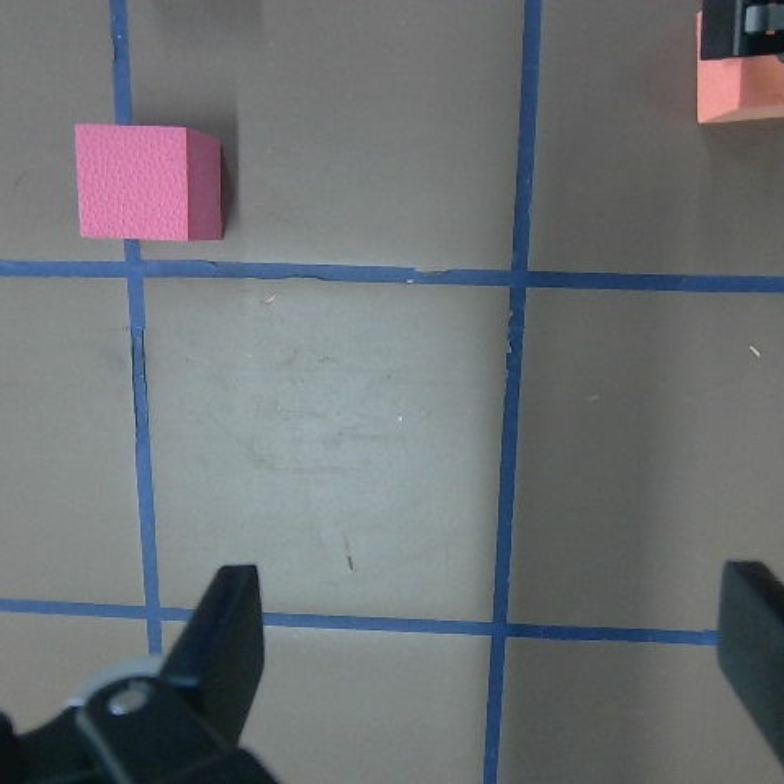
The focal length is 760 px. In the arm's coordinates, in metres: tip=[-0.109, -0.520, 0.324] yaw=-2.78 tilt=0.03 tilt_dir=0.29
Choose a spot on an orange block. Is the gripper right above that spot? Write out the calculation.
Orange block: at (739, 89)
Going straight down, the gripper lands at: (478, 345)
Gap right in the image ≈ 0.132 m
Gap up in the image ≈ 0.139 m
Image right, in the arm's axes = (cos(yaw), sin(yaw)) = (cos(-2.78), sin(-2.78)) = (-0.935, -0.354)
Image up, in the arm's axes = (-sin(yaw), cos(yaw)) = (0.354, -0.935)
Move = gap right × image right + gap up × image up = 0.132 × (-0.935, -0.354) + 0.139 × (0.354, -0.935) = (-0.074, -0.177) m
Goal = tip + move = (-0.109, -0.520) + (-0.074, -0.177) = (-0.183, -0.697) m
Length of the move = √((-0.074)² + (-0.177)²) = 0.192 m
Lined up (within 0.02 m)? 0.192 ≥ 0.02, so no
